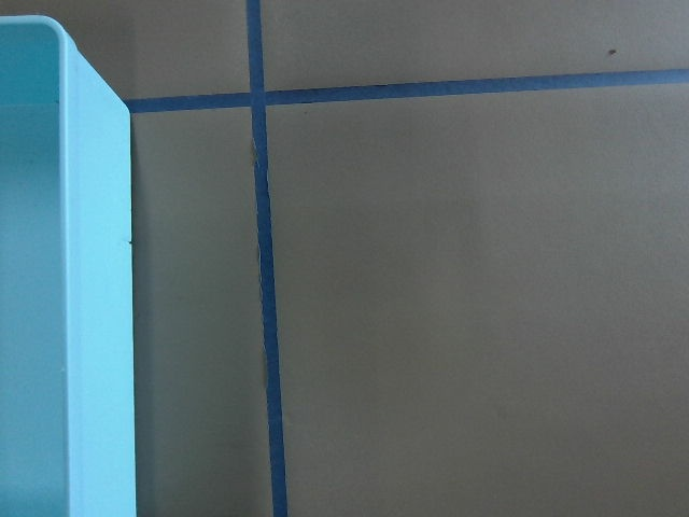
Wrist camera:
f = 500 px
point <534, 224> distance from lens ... 360 millimeters
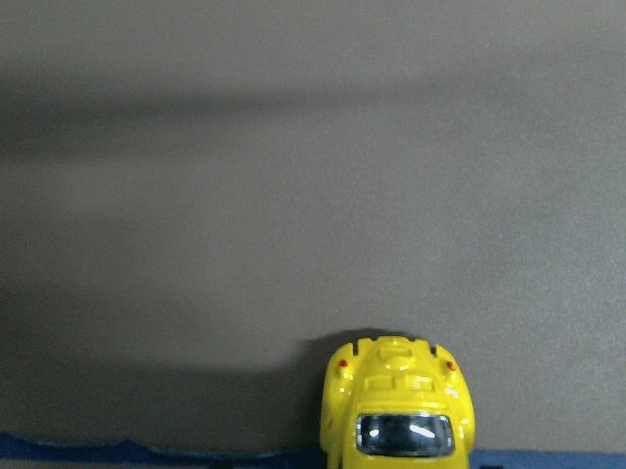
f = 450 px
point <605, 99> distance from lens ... 154 millimeters
